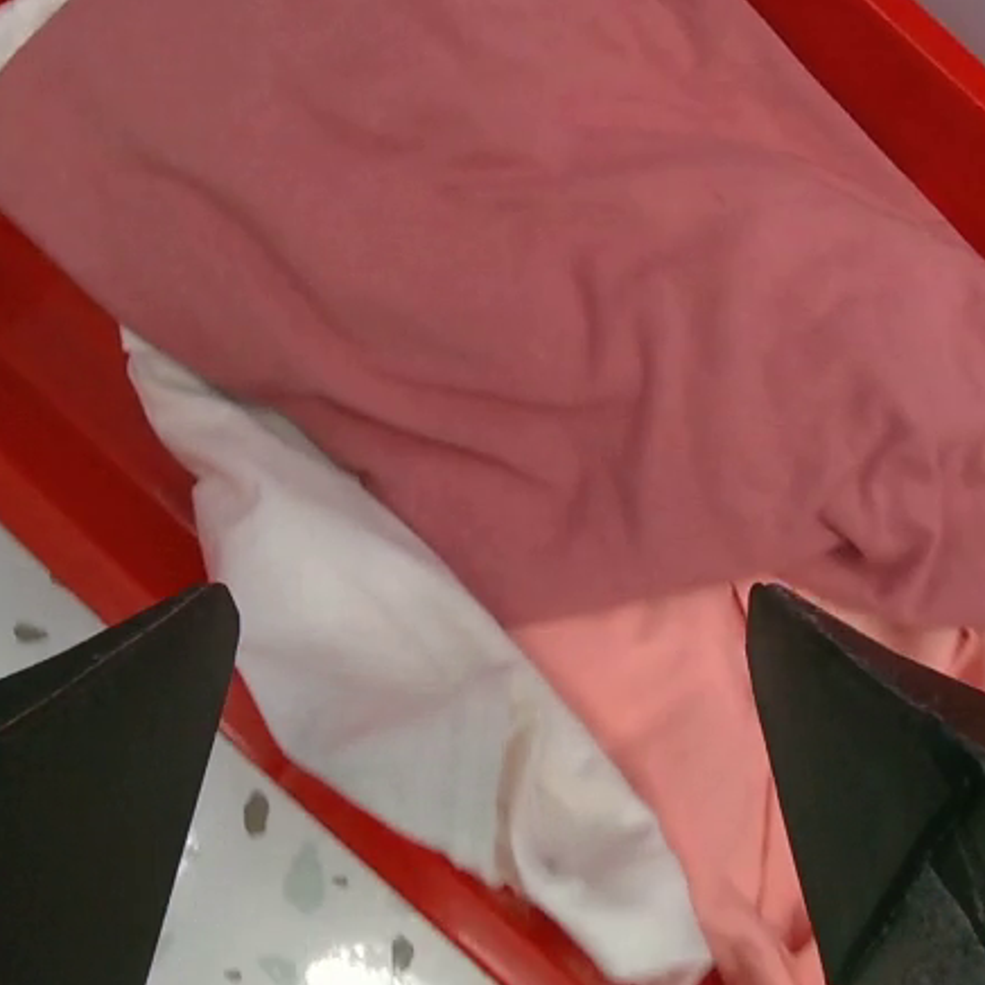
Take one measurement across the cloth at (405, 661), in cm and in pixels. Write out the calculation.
True size ≈ 6.2 cm
Opposite edges: (298, 761), (474, 598)
Size in pixels = sqrt((474 - 298)^2 + (761 - 598)^2) = 240 px
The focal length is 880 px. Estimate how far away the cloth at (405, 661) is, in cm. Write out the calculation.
Distance from the camera = focal length * true size / size in pixels = 880 * 6.2 / 240 = 22.7 cm
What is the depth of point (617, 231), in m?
0.26
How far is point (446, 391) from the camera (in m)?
0.26
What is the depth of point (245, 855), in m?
0.28
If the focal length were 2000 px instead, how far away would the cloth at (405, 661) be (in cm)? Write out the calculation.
Distance from the camera = focal length * true size / size in pixels = 2000 * 6.2 / 240 = 51.7 cm
